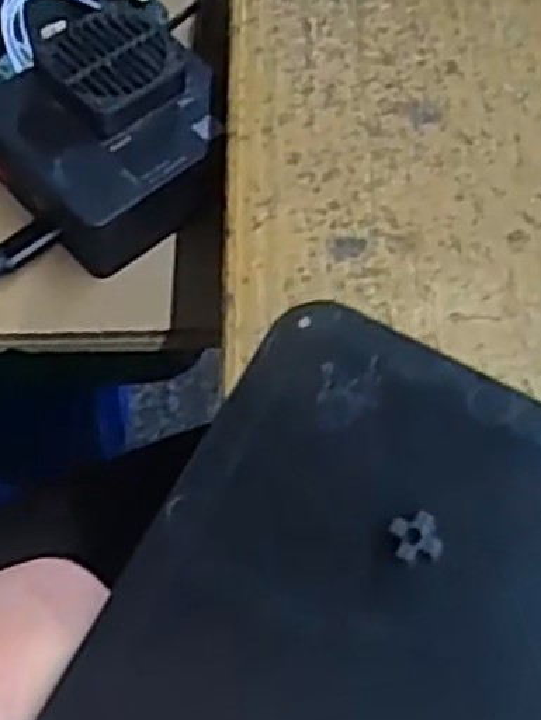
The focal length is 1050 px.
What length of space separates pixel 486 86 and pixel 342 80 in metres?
0.05

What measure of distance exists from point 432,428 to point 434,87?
0.771 feet

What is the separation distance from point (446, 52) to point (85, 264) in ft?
0.47

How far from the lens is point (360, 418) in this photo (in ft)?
0.44

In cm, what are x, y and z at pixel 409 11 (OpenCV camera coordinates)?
(4.9, -12.2, 36.2)

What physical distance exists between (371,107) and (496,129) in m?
0.04

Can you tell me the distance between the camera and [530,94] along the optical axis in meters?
0.34

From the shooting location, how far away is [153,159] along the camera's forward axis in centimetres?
35.3

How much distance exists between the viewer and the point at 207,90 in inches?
14.53

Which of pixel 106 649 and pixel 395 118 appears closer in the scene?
pixel 106 649

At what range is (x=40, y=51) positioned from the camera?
35.6 cm

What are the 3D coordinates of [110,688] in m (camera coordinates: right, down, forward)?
(-0.020, 0.041, 0.133)

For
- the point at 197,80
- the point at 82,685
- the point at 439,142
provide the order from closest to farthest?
1. the point at 82,685
2. the point at 439,142
3. the point at 197,80

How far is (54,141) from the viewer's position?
14.05 inches

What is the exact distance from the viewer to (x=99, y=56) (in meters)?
0.35

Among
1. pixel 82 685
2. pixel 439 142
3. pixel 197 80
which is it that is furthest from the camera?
pixel 197 80

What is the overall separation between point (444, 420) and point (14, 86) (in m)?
0.28

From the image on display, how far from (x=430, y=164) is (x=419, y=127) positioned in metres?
0.02

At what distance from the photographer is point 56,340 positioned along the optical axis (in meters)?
0.36

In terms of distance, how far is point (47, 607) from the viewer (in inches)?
5.52

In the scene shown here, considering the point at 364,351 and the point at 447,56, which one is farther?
the point at 447,56

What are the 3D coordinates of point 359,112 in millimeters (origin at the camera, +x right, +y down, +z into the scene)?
(29, -80, 337)

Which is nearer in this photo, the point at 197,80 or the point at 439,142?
the point at 439,142
